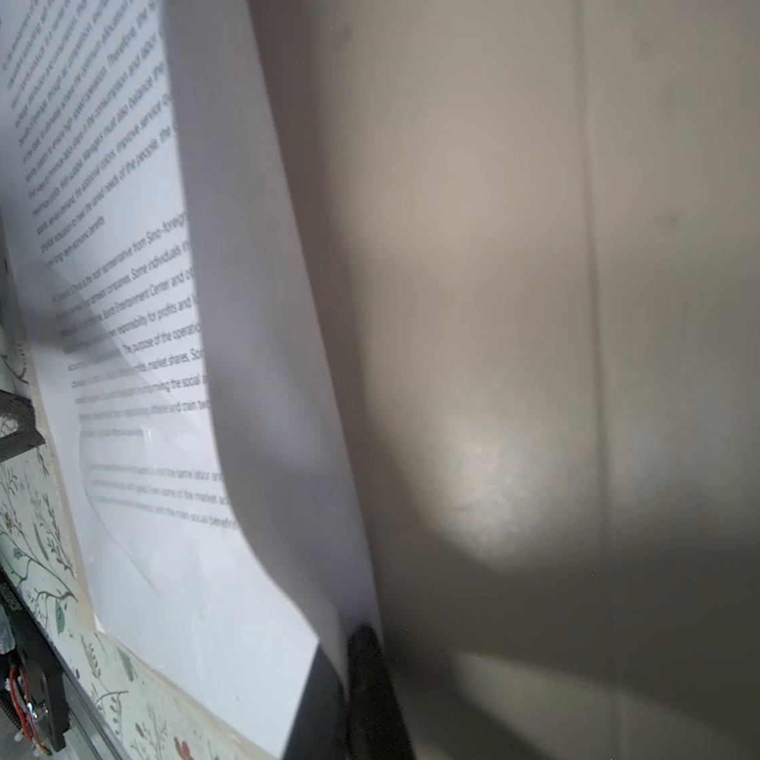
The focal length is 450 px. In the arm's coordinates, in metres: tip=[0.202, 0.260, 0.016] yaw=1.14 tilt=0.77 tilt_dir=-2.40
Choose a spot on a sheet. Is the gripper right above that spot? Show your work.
Sheet: at (151, 231)
Going straight down, the gripper lands at: (353, 647)
Error right in the image ≈ -0.063 m
Error up in the image ≈ 0.083 m
Image right, in the arm's axes = (cos(yaw), sin(yaw)) = (cos(1.14), sin(1.14)) = (0.418, 0.909)
Image up, in the arm's axes = (-sin(yaw), cos(yaw)) = (-0.909, 0.418)
Move = error right × image right + error up × image up = -0.063 × (0.418, 0.909) + 0.083 × (-0.909, 0.418) = (-0.102, -0.023) m
Goal = tip + move = (0.202, 0.260) + (-0.102, -0.023) = (0.100, 0.237) m
Length of the move = √((-0.102)² + (-0.023)²) = 0.105 m
Lined up (within 0.02 m)? 0.105 ≥ 0.02, so no
